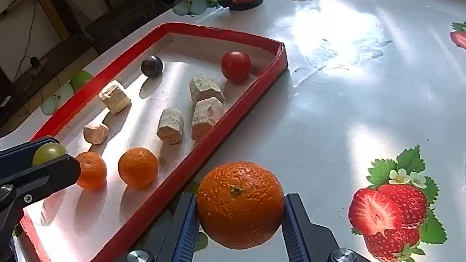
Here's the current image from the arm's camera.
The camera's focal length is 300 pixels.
Q: How wide does the orange at pixel <239, 198> measure?
1) 3.4 cm
2) 5.3 cm
A: 1) 3.4 cm
Q: Determine whether the red-rimmed white tray at pixel <78, 229> or the orange at pixel <239, 198> is closer to the camera.
1) the red-rimmed white tray
2) the orange
A: 2) the orange
Q: Distance between the red tray at pixel <173, 181> and the red-rimmed white tray at pixel <78, 229> please
1) 11.2 cm
2) 7.0 cm
3) 17.8 cm
A: 1) 11.2 cm
